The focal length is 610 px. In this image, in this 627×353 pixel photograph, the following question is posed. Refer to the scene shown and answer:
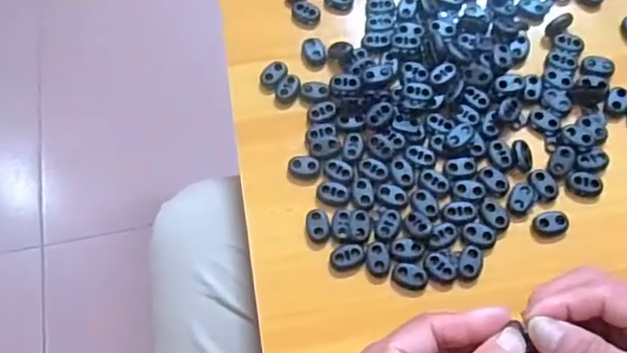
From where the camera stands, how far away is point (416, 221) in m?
0.39

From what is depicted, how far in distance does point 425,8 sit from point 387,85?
2.77 inches

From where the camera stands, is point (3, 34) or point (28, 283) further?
point (3, 34)

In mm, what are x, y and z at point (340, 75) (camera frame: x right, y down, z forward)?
(18, -70, 424)

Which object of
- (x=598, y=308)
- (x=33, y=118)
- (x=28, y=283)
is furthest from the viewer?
(x=33, y=118)

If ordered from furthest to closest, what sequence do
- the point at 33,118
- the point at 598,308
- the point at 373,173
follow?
the point at 33,118
the point at 373,173
the point at 598,308

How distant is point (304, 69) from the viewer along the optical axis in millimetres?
436

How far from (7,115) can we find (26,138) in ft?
0.20

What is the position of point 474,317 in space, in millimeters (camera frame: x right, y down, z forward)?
(83, 73, 318)

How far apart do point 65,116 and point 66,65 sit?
110 millimetres

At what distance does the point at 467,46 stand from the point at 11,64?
0.90 metres

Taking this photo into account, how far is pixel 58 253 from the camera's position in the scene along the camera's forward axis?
939 millimetres

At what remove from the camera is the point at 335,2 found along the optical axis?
453 millimetres

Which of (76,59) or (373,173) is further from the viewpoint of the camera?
(76,59)

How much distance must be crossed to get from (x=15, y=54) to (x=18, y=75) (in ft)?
0.14

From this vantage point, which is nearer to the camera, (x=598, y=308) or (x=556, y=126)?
(x=598, y=308)

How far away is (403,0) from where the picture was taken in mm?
447

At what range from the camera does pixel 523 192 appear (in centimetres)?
39.1

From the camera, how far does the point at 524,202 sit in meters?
0.39

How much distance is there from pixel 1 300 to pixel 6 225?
11.7 centimetres

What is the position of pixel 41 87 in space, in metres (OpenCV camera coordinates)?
(-0.463, -0.151, 1.043)

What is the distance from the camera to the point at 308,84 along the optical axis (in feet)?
1.41

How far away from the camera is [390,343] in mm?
315
